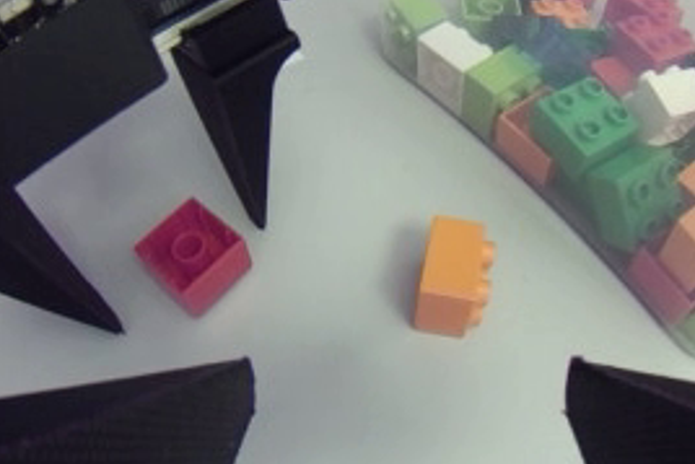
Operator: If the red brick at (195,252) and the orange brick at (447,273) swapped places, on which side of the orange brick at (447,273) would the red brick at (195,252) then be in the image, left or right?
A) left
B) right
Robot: B
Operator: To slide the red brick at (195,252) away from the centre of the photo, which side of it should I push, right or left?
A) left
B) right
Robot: B
